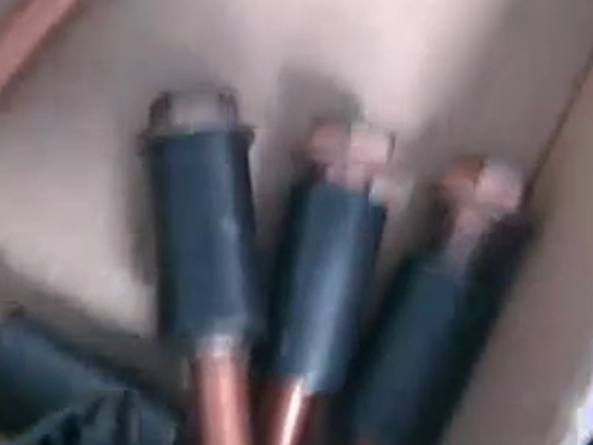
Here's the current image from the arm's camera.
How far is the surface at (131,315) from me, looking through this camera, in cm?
roughly 18 cm
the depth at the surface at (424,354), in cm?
roughly 18 cm
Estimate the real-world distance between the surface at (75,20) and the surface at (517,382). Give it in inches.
roughly 4 in
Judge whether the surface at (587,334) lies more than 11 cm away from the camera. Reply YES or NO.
YES
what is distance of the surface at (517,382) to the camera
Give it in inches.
roughly 6 in
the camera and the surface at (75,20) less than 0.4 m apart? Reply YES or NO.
YES
